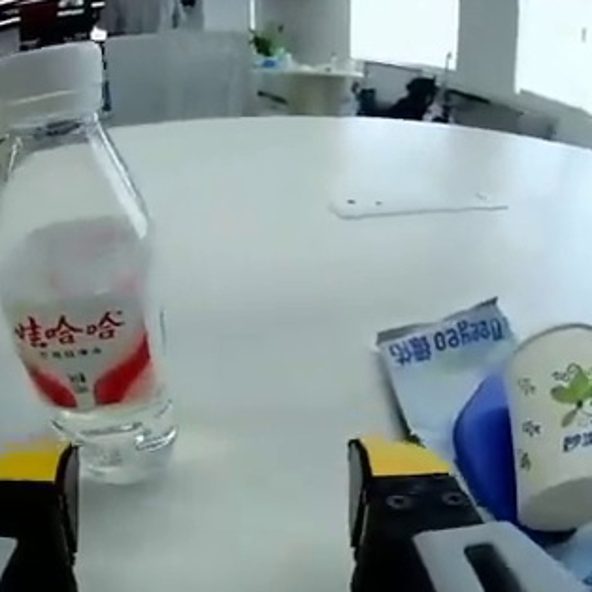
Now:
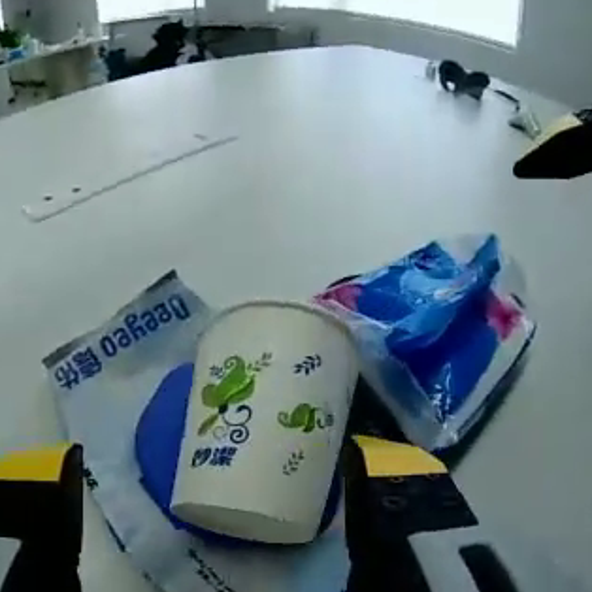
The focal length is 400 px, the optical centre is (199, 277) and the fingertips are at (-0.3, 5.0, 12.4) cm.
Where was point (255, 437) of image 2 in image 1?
out of view
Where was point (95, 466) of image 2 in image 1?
[421, 437]
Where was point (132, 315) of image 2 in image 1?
[464, 322]
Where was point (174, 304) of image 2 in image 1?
[493, 325]
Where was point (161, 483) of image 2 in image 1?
[479, 466]
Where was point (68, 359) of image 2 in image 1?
[404, 339]
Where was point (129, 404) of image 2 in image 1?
[453, 394]
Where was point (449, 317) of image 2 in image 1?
out of view
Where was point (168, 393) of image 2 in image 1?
[485, 395]
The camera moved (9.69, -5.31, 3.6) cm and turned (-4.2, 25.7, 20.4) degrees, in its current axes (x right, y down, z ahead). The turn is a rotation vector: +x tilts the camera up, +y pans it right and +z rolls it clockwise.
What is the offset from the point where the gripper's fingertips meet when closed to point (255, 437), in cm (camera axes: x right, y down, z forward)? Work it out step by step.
In image 1: out of view, so can't triangulate
Depth by eye ≈ 11.8 cm
Right of the camera ≈ 1.8 cm
Down from the camera ≈ 5.0 cm
Offset = (right, down, depth) - fingertips = (1.8, 5.0, 11.8) - (-0.3, 5.0, 12.4) = (2.1, 0.0, -0.6) cm
If I closed now, would that point be between the fingertips? maybe
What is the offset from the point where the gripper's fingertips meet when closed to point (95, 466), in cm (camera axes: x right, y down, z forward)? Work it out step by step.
In image 1: (421, 437)
Lens distortion: too large to triangulate
Depth by eye ≈ 17.2 cm
Right of the camera ≈ -5.0 cm
Down from the camera ≈ 9.1 cm
Offset = (right, down, depth) - fingertips = (-5.0, 9.1, 17.2) - (-0.3, 5.0, 12.4) = (-4.7, 4.1, 4.8) cm
If I closed now, would that point be between the fingertips? no
